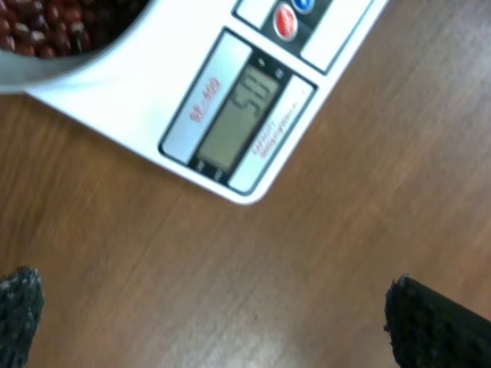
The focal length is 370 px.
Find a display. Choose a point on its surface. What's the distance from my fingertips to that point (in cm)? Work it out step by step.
Where the fingertips would meet: pixel (217, 294), depth ≈ 9.5 cm
Display: pixel (255, 93), depth ≈ 18.1 cm
Ahead = object depth - fingertip depth = 18.1 - 9.5 = 8.6 cm
Right of the fingertips ≈ 1.8 cm
Down from the fingertips ≈ -6.8 cm
Straight-line distance = sqrt(ahead^2 + right^2 + down^2) = sqrt(8.6^2 + 1.8^2 + (-6.8)^2) = 11.1 cm
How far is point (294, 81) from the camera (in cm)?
18.2
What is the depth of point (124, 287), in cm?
22.7
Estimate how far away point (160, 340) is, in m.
0.236
